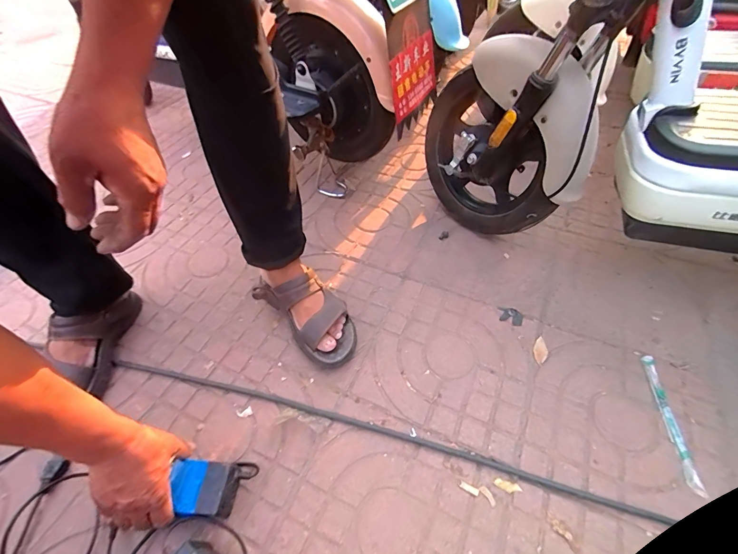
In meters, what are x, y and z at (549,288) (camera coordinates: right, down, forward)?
(0.404, 0.025, 0.776)

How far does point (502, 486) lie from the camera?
21.03 inches

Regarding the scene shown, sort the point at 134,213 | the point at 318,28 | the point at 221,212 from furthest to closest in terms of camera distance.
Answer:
1. the point at 221,212
2. the point at 318,28
3. the point at 134,213

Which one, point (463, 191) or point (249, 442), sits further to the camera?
point (463, 191)

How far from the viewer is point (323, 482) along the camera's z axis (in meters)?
0.54

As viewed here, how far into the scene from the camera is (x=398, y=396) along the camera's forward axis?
626 mm

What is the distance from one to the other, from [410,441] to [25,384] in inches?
19.32

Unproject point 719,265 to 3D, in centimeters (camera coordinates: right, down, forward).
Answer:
(82.5, -2.7, 81.6)

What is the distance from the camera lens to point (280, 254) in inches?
23.63

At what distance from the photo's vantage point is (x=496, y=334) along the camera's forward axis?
0.70 meters

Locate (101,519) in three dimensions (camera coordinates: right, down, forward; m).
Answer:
(-0.387, 0.351, 0.502)

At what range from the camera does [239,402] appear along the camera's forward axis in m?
0.62

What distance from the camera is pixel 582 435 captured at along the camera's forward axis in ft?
1.91

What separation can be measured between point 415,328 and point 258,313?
1.089 feet

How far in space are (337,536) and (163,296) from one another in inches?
23.59

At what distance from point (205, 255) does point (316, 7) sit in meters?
0.60

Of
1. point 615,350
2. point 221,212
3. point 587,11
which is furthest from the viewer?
point 221,212

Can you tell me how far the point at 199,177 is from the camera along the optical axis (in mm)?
1012

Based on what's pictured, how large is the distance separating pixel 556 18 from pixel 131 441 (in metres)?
1.23

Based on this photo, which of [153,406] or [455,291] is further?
[455,291]

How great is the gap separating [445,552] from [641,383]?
1.511 feet

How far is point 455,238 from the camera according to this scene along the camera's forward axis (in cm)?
87.0

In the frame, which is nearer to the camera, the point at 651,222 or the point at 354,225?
the point at 651,222
